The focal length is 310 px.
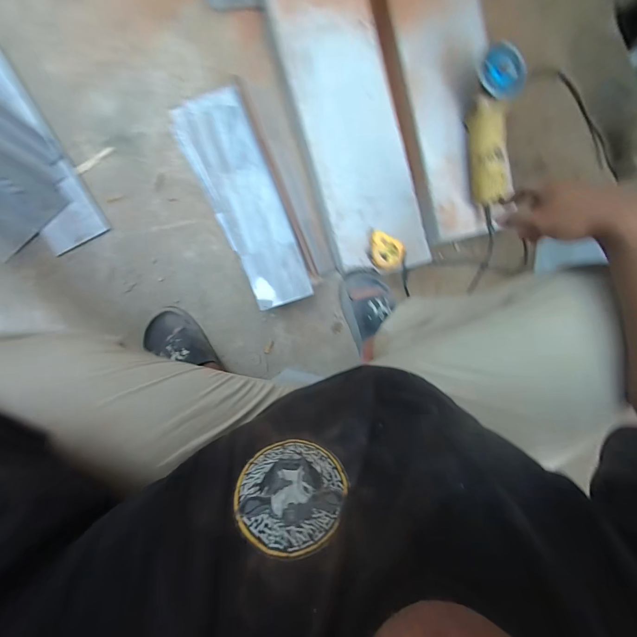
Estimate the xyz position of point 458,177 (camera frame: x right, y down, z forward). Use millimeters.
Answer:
(308, -309, 684)

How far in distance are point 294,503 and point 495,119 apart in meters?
0.76

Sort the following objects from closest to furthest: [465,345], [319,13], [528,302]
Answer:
[528,302]
[465,345]
[319,13]

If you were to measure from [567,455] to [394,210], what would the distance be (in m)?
0.51

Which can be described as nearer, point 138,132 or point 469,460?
point 469,460

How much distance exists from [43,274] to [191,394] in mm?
537

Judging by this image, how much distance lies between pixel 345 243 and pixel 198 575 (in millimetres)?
586

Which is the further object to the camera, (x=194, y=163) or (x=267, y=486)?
(x=194, y=163)

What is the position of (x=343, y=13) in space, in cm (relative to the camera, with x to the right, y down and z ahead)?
(5.0, -61.4, 62.7)

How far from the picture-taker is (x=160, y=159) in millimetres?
662

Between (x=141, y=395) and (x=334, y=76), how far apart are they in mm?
687

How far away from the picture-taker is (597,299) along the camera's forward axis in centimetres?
34.0

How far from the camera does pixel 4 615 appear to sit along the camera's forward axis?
13.3cm

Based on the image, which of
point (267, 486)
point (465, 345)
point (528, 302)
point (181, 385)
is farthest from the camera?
point (465, 345)

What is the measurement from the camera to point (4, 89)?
0.59 meters

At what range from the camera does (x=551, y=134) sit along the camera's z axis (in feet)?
2.63

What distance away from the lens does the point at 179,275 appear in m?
0.68

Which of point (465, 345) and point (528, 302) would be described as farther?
point (465, 345)

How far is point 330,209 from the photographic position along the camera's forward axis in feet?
2.13

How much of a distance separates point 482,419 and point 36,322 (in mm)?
834

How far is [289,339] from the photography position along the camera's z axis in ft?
2.40

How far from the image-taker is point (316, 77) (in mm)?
627

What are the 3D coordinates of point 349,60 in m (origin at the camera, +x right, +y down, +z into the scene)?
(0.063, -0.527, 0.636)
